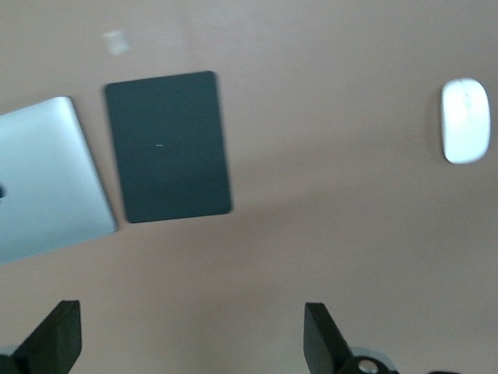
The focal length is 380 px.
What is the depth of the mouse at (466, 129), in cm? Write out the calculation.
Physical size ≈ 11.6 cm
Opposite edges: (466, 78), (466, 163)
Size in pixels = 163 - 78 = 85 px
Distance from the camera = focal length · physical size / size in pixels = 380 · 11.6 / 85 = 51.9 cm
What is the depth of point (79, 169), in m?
0.545
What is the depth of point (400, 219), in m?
0.558
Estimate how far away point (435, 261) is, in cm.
57.1
